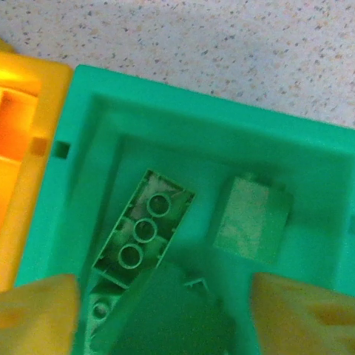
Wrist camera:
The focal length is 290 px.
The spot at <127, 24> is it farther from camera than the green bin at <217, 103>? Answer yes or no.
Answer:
Yes.
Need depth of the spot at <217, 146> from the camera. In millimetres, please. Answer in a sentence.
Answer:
Relative to the camera, the spot at <217, 146> sits at a depth of 144 millimetres.
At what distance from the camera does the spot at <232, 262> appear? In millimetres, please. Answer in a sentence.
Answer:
The distance from the camera to the spot at <232, 262> is 179 millimetres.
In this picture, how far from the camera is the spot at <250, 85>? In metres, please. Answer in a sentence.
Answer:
In camera coordinates, the spot at <250, 85> has a depth of 0.193 metres.
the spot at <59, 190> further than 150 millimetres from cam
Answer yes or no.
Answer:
No.
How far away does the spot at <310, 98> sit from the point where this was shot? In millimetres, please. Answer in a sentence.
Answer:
The distance from the camera to the spot at <310, 98> is 193 millimetres.
